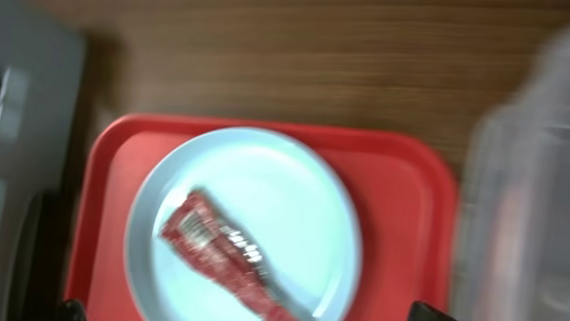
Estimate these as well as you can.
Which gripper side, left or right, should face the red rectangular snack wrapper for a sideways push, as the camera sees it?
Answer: Left.
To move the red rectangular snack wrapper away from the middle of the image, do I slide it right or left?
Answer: Left.
